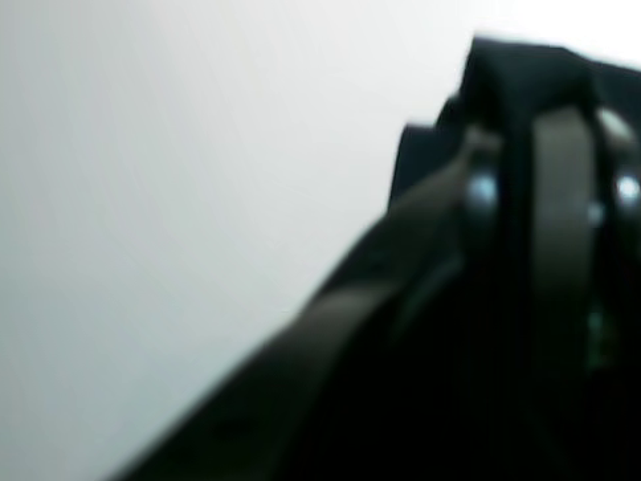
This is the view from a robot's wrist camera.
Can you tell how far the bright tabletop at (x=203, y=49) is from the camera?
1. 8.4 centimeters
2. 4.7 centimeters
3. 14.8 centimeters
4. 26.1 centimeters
4
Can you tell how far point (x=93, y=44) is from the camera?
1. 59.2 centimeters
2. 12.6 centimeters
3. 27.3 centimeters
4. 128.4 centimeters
3
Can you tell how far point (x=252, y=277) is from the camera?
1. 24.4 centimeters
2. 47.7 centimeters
1
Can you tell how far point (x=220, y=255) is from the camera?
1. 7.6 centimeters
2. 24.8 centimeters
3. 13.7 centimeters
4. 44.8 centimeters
2
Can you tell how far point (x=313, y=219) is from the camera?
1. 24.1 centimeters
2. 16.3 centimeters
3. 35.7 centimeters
1
